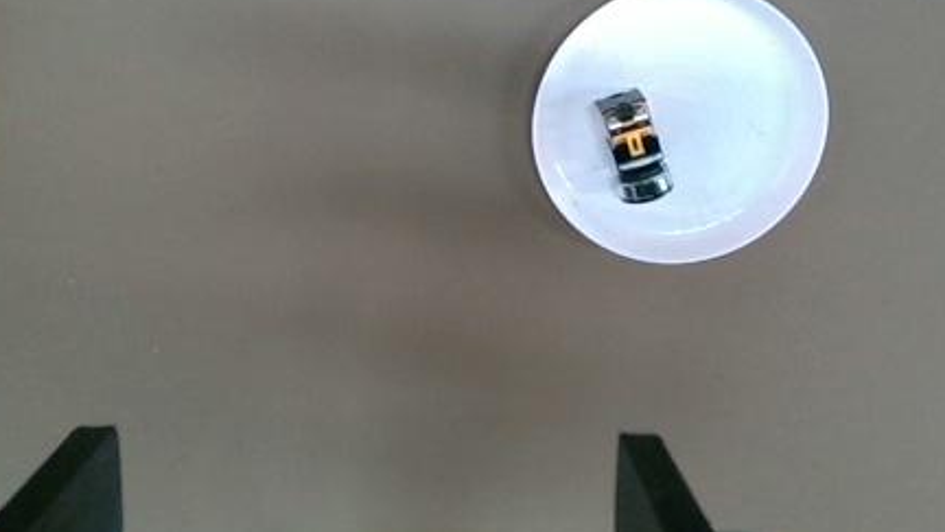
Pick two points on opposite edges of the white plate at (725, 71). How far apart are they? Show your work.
Real size ≈ 18.6 cm
Edge pixels: (534, 121), (827, 121)
Size in the image = 827 - 534 = 293 px
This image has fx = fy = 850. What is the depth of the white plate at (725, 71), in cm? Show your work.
Distance from the camera = focal length × real size / size in the image = 850 × 18.6 / 293 = 54.0 cm
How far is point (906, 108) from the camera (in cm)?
54.4
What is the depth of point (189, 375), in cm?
63.2
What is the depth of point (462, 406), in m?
0.626
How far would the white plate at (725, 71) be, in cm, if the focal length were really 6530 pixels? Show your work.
Distance from the camera = focal length × real size / size in the image = 6530 × 18.6 / 293 = 414.5 cm
